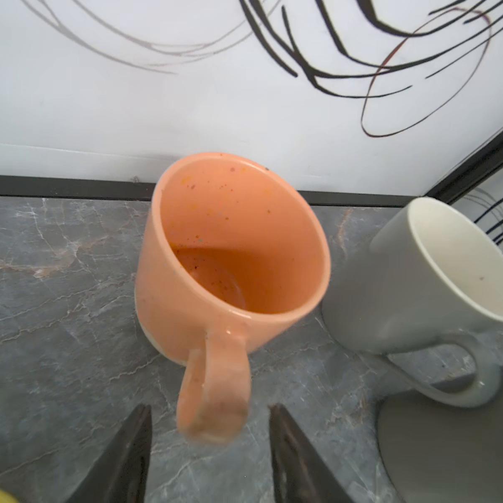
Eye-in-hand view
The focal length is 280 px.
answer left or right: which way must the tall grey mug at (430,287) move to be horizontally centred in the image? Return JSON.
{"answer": "left"}

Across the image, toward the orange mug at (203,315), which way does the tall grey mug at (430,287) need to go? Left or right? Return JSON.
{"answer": "left"}

